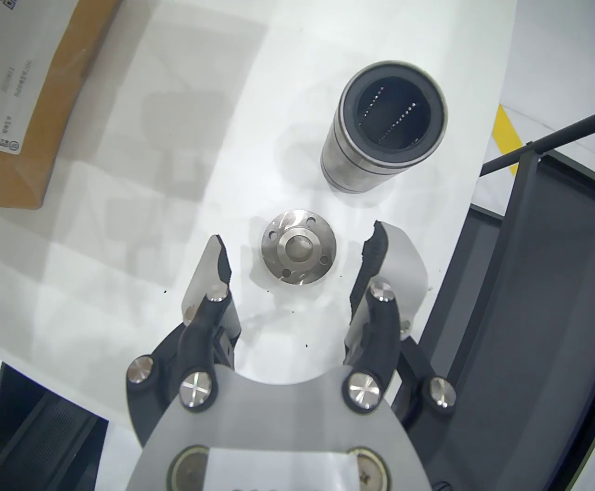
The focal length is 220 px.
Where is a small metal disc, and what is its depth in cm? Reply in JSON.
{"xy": [298, 241], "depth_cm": 17.1}
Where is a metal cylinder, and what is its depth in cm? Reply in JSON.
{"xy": [391, 115], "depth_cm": 12.2}
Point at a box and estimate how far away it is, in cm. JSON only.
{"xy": [67, 33], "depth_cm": 14.4}
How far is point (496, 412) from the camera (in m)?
0.366
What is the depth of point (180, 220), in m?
0.175
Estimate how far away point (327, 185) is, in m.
0.171
